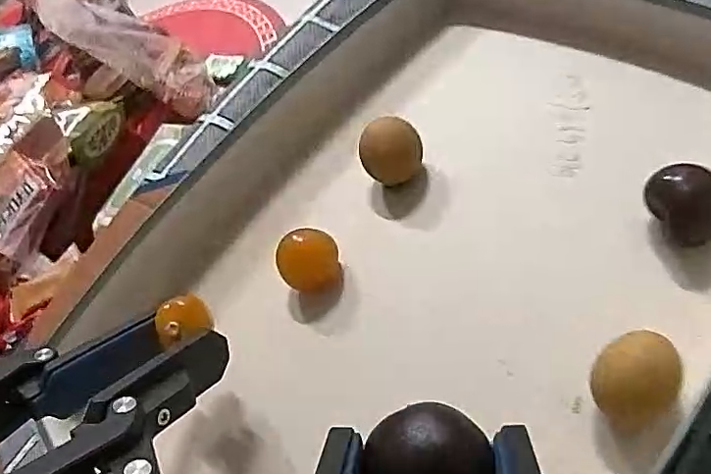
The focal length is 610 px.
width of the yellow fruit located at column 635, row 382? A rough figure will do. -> 3 cm
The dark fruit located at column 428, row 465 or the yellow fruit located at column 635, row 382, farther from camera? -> the yellow fruit
